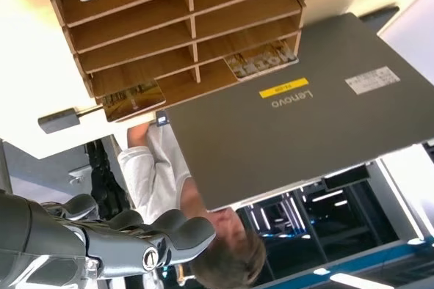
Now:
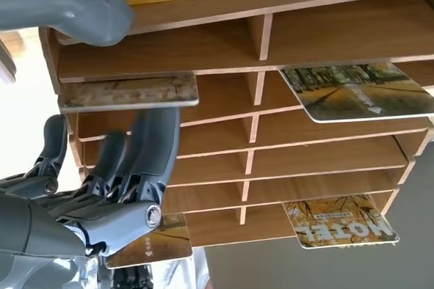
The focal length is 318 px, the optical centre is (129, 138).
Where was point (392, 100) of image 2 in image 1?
out of view
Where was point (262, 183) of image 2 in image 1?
[206, 44]
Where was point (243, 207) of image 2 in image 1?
[196, 66]
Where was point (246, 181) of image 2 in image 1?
[194, 43]
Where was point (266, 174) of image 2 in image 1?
[207, 35]
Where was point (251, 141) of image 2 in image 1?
[191, 9]
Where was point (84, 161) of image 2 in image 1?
[75, 49]
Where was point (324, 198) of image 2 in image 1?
[251, 47]
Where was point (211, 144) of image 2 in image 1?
[164, 17]
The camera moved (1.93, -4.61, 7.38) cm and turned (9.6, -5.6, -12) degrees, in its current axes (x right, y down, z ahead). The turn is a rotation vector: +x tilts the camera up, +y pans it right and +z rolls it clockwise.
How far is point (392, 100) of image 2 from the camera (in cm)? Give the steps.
Same point in image 1: out of view, so can't triangulate
Depth by eye ≈ 12.5 cm
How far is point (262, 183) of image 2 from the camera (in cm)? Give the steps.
Same point in image 1: (206, 44)
Lens distortion: small
With the camera's turn undone = (206, 44) rotated by (-9.6, 5.6, 12) degrees = (249, 118)
Shift in y = 118 - 183 = -65 px
Pixels from centre = 118 - 138 = -20 px
Depth = (focal length · move down - pixels from centre · move ahead) / shift = (318 · (-4.61) - (-20) · 7.38) / (-65) = (-1465.98 - (-147.6)) / (-65) = -1318.38 / (-65) = 20.3 cm
